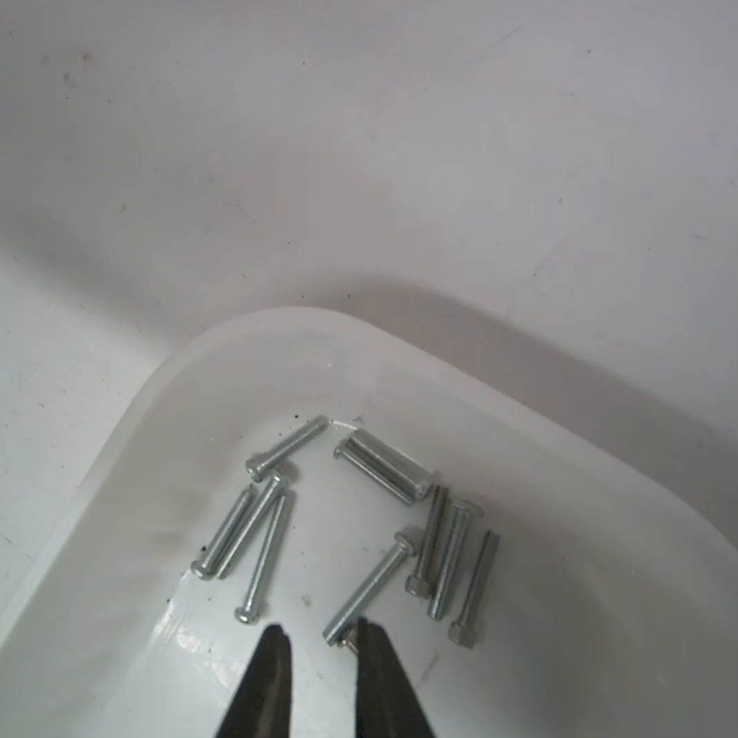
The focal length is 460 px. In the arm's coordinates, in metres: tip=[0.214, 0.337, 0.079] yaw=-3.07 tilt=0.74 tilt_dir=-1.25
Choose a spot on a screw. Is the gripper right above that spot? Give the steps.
Screw: at (403, 548)
Spot straight below the gripper: (353, 598)
Offset right in the picture: about 0.018 m
Offset up in the picture: about 0.016 m
Picture right, in the arm's axes = (cos(yaw), sin(yaw)) = (cos(-3.07), sin(-3.07)) = (-0.997, -0.072)
Picture up, in the arm's axes = (-sin(yaw), cos(yaw)) = (0.072, -0.997)
Move = offset right * picture right + offset up * picture up = 0.018 * (-0.997, -0.072) + 0.016 * (0.072, -0.997) = (-0.017, -0.017) m
Target = tip + move = (0.214, 0.337) + (-0.017, -0.017) = (0.197, 0.320) m
Length of the move = sqrt((-0.017)^2 + (-0.017)^2) = 0.024 m
Lined up (within 0.02 m)? 0.024 >= 0.02, so no
